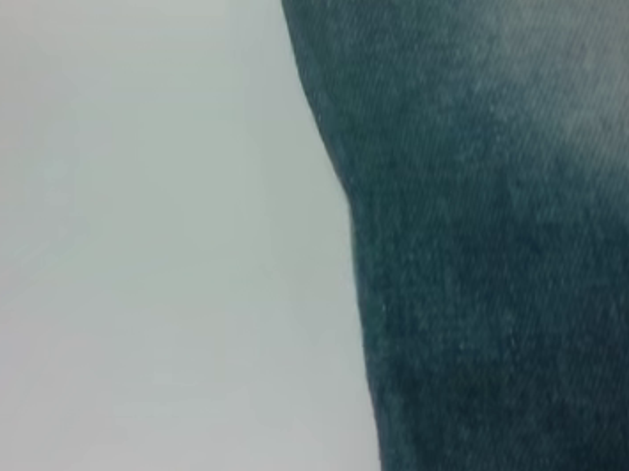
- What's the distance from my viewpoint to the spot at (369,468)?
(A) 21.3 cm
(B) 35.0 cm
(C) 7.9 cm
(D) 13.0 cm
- (A)
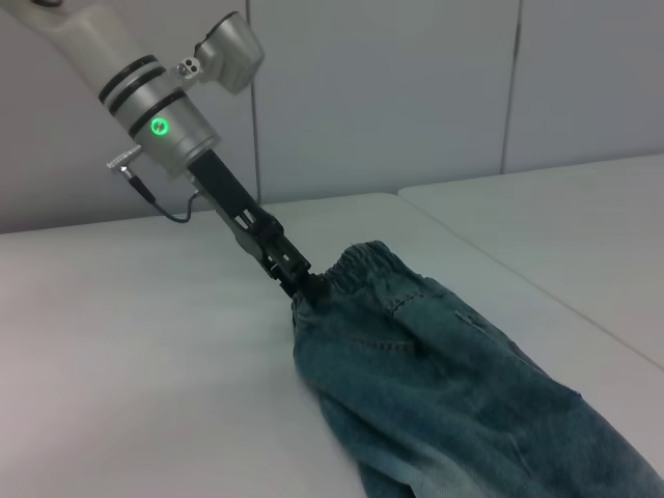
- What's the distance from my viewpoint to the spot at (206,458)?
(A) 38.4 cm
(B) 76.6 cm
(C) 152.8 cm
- (A)
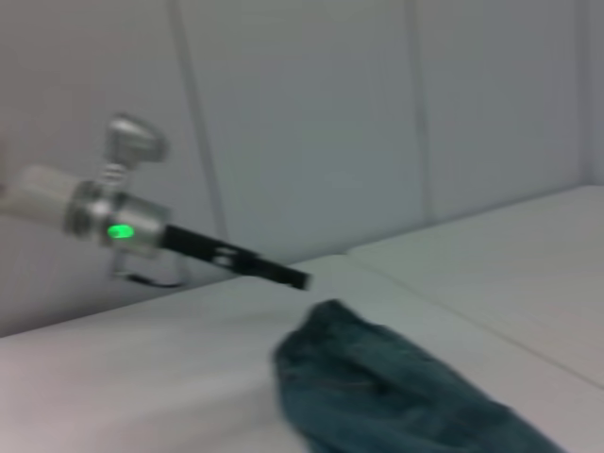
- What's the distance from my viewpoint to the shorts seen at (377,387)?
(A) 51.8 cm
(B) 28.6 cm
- (A)
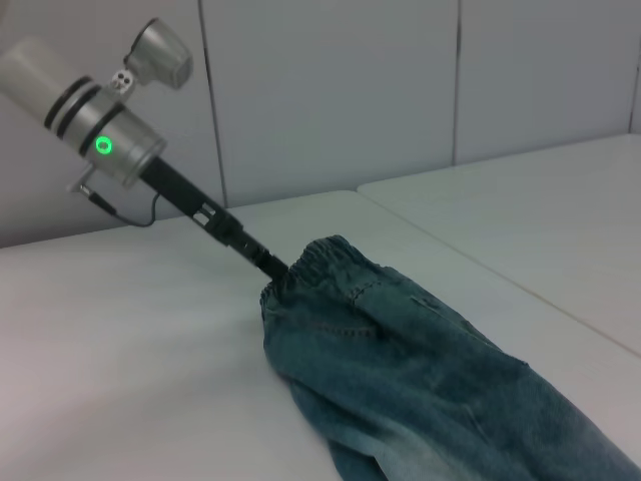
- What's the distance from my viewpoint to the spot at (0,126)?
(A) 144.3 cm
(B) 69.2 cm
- (B)
